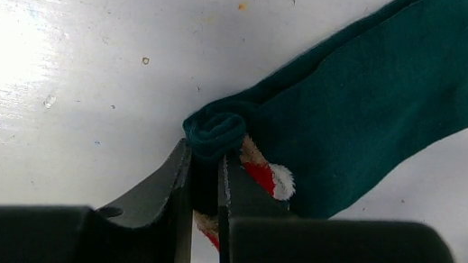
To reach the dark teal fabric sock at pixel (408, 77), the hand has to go right.
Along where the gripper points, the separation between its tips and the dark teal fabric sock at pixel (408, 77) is 38 mm.
